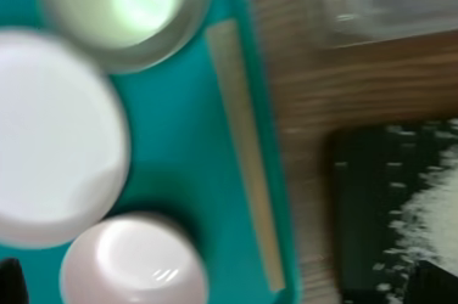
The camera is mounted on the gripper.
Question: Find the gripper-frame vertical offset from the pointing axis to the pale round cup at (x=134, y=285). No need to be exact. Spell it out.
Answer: Down: two hundred two millimetres.

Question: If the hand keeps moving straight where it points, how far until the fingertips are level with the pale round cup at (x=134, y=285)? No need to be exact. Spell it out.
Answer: One hundred ninety-eight millimetres.

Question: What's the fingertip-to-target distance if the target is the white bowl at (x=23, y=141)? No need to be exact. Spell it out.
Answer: Two hundred ninety-eight millimetres.

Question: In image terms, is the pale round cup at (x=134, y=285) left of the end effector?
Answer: Yes.

